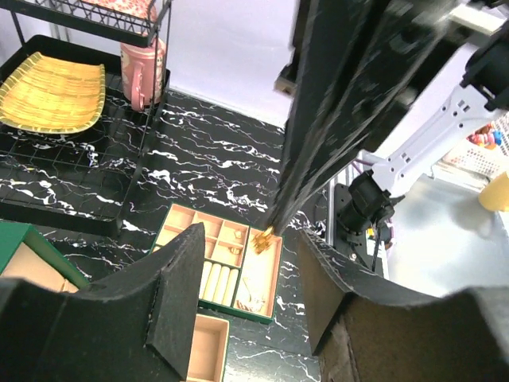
Input: Left or right: which way must the jaws travel to line up with the small divided tray at 239,278?
A) left
B) right
Output: A
Input: Along the approach axis only, how far from the fingertips to the small divided tray at 239,278?
A) 22.4 cm
B) 14.0 cm
C) 8.8 cm
D) 5.5 cm
Output: B
